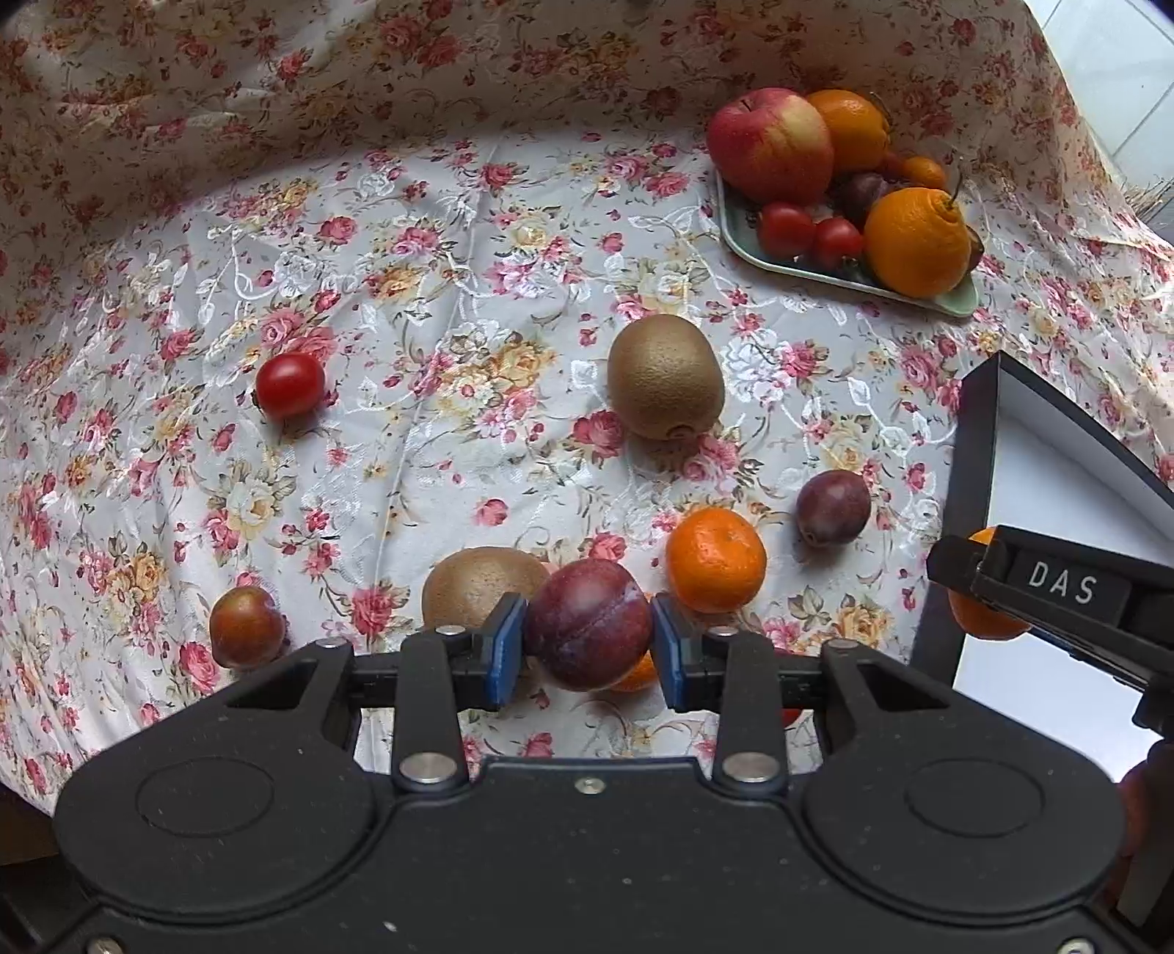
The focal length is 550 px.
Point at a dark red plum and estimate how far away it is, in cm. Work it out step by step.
Location: (588, 624)
Edges: (542, 668), (635, 581)
Span in the image = sqrt((635 - 542)**2 + (668 - 581)**2) = 127 px
Physical span ~ 3.2 cm
Depth = focal length * physical span / span in the image = 550 * 3.2 / 127 = 13.9 cm
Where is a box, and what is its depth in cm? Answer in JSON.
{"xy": [1057, 448], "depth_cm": 26.1}
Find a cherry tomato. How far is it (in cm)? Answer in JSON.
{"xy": [290, 384], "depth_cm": 22.8}
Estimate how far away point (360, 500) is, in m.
0.235
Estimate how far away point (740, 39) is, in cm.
25.8
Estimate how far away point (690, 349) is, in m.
0.221
